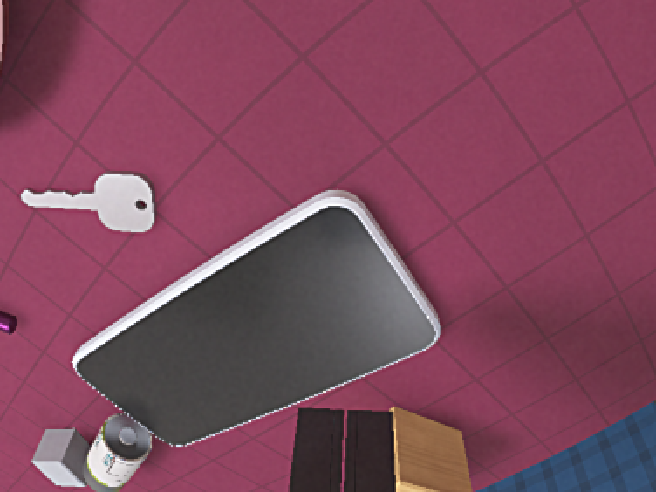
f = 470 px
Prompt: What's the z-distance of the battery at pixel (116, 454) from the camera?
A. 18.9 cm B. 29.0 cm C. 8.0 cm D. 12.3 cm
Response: A

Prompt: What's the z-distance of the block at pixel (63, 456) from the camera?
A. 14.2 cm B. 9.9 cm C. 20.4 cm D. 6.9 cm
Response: C

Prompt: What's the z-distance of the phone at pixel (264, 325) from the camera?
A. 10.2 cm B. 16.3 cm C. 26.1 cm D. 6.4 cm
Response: B

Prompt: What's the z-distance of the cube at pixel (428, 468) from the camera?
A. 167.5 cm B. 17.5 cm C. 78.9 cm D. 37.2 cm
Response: B

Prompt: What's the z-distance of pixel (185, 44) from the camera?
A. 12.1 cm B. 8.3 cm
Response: A

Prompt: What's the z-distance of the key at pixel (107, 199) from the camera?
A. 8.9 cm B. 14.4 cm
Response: B

